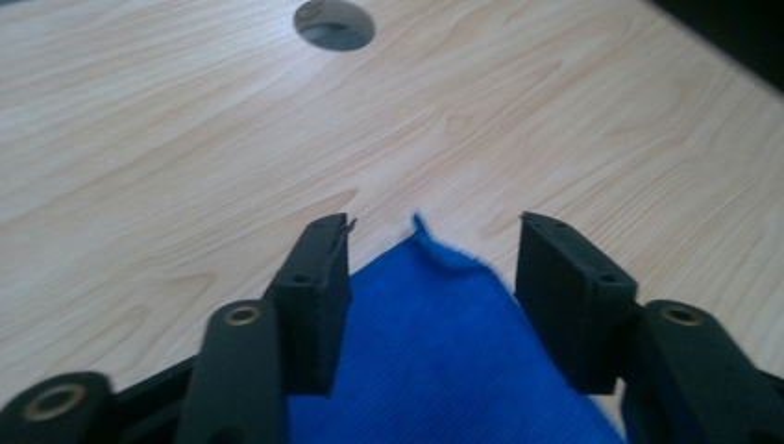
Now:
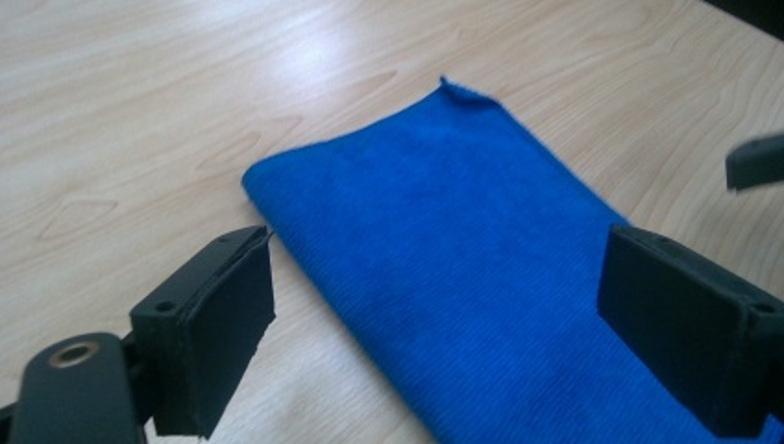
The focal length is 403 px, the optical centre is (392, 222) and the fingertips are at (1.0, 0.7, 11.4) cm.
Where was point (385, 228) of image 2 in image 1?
out of view
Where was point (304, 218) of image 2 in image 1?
out of view
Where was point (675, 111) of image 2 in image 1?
[712, 250]
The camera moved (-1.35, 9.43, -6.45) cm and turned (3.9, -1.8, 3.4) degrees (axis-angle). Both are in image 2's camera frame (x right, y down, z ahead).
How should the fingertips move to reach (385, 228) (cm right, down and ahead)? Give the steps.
Match in image 1: out of view, so can't triangulate
Depth by eye ≈ 18.3 cm
Right of the camera = (x − centre x) × depth / focal length = (385 − 392) × 18.3 / 403 = -0.3 cm
Down from the camera = (y − centre y) × depth / focal length = (228 − 222) × 18.3 / 403 = 0.3 cm
Offset = (right, down, depth) − fingertips = (-0.3, 0.3, 18.3) − (1.0, 0.7, 11.4) = (-1.3, -0.4, 6.9) cm
Would the fingertips close on that exact spot? no
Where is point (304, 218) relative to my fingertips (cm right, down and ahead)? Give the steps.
Match in image 1: out of view, so can't triangulate
Depth by eye ≈ 17.5 cm
Right of the camera = (x − centre x) × depth / focal length = (304 − 392) × 17.5 / 403 = -3.8 cm
Down from the camera = (y − centre y) × depth / focal length = (218 − 222) × 17.5 / 403 = -0.2 cm
Offset = (right, down, depth) − fingertips = (-3.8, -0.2, 17.5) − (1.0, 0.7, 11.4) = (-4.8, -0.9, 6.1) cm
Would the fingertips close on that exact spot? no
